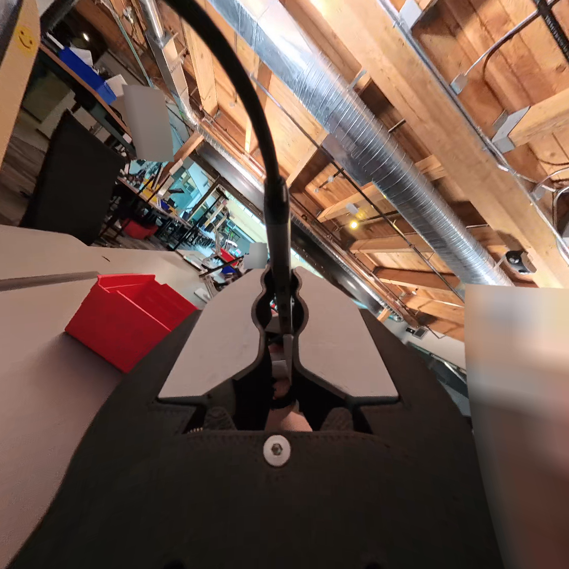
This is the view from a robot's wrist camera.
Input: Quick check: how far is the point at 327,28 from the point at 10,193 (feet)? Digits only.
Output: 12.1
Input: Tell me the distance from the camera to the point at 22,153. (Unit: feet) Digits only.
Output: 12.8
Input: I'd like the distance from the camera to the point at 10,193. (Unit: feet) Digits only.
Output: 7.8
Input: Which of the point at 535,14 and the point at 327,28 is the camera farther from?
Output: point at 327,28
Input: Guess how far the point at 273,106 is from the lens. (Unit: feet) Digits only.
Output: 14.1
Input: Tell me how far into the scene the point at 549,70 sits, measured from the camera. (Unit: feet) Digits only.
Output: 5.7
